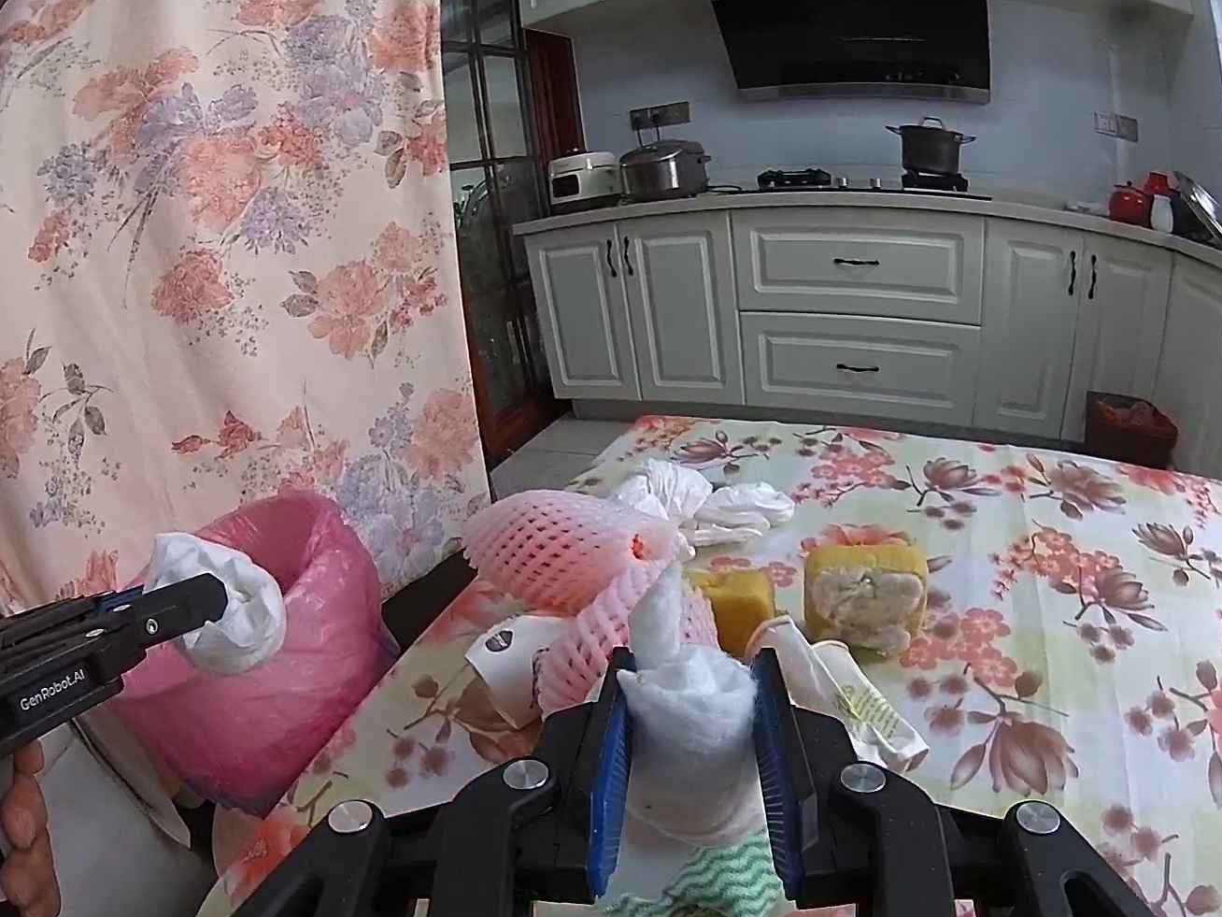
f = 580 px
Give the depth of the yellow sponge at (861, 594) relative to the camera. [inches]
10.9 inches
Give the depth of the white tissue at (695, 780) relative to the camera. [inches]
4.1 inches
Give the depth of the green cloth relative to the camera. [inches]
7.0 inches
